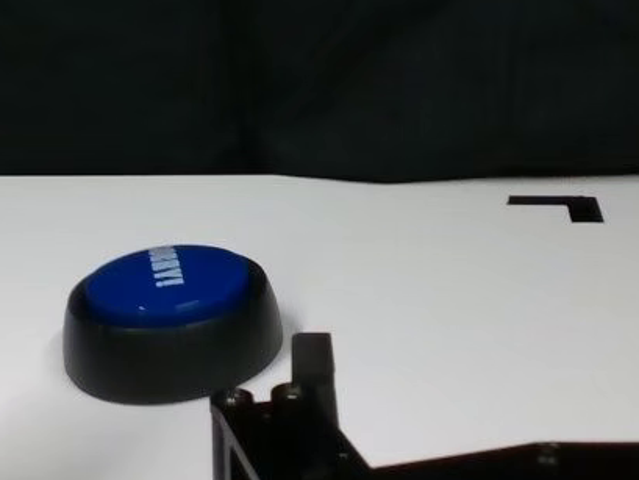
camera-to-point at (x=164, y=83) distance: 596 millimetres.
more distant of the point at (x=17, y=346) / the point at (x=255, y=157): The point at (x=255, y=157).
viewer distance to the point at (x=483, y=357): 369 millimetres.
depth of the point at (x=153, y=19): 576 millimetres.
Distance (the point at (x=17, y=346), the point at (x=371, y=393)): 155 millimetres.
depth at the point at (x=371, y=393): 348 millimetres.
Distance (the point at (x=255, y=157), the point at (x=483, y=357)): 286 millimetres.
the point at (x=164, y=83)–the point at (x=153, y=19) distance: 41 millimetres.
